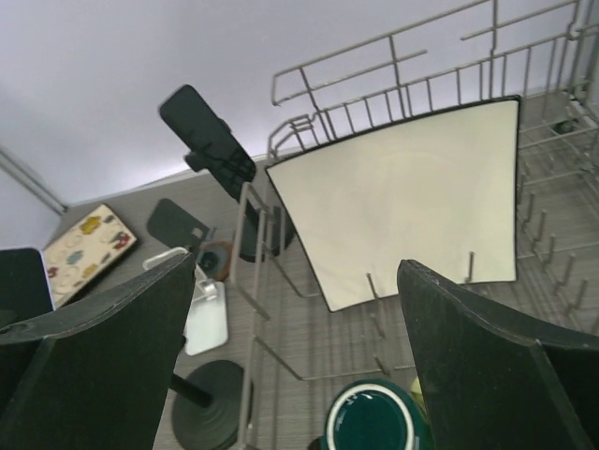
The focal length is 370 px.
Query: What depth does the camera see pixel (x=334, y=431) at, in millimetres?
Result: About 288 millimetres.
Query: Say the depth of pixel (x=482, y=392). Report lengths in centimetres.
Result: About 7.9 centimetres.
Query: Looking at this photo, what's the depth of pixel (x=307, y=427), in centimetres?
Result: About 41.1 centimetres.
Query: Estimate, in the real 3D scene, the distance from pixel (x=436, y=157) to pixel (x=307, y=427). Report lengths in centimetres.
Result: About 32.3 centimetres.
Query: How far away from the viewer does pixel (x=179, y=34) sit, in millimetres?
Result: About 632 millimetres.
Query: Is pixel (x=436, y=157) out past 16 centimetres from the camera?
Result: Yep.
